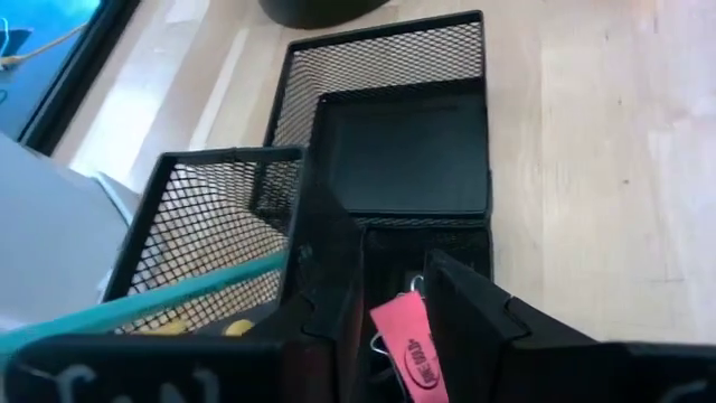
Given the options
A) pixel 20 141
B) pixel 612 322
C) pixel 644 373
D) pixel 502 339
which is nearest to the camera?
pixel 644 373

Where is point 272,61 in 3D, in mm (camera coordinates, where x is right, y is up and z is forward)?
(-67, 108, 271)

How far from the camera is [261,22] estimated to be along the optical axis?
29.5 centimetres

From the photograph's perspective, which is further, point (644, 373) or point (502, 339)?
point (502, 339)

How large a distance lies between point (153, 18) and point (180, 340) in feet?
1.333

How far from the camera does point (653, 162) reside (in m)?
0.166

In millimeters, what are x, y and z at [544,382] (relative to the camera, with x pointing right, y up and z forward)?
(25, -24, 49)

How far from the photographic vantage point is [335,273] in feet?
0.281

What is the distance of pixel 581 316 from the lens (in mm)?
148

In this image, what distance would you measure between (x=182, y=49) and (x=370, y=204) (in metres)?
0.236

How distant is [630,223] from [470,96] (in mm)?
102

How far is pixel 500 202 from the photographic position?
0.178 meters

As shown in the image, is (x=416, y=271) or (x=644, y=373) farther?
(x=416, y=271)

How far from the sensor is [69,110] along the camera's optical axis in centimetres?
31.2

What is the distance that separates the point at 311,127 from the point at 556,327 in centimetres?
18.0

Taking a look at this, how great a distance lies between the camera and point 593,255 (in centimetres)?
15.7

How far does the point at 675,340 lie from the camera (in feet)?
0.448
